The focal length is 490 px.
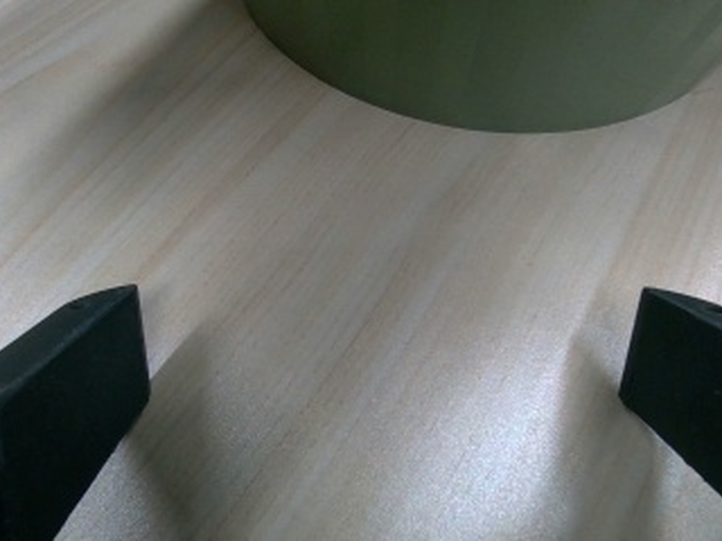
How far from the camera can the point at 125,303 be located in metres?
0.077

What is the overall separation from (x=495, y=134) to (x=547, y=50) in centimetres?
2.7

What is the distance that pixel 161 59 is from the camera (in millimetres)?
138

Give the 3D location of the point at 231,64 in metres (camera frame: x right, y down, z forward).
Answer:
(-0.037, -0.059, 0.139)

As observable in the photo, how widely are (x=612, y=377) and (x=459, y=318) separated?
0.033 metres

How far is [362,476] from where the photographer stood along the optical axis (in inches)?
3.62

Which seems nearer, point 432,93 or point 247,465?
point 247,465

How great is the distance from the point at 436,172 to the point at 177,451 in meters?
0.087

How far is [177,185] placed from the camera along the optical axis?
11.9cm

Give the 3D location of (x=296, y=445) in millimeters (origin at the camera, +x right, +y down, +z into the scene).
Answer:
(-12, 34, 94)

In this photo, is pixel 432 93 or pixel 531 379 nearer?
pixel 531 379

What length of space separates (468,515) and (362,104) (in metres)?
0.102

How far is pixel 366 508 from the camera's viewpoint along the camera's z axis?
3.54 inches

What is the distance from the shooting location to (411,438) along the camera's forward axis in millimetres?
96

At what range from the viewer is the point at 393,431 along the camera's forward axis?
0.315 ft

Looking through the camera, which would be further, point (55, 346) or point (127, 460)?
point (127, 460)

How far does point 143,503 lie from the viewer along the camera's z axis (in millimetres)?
88

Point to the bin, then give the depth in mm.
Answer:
(492,57), 109 mm
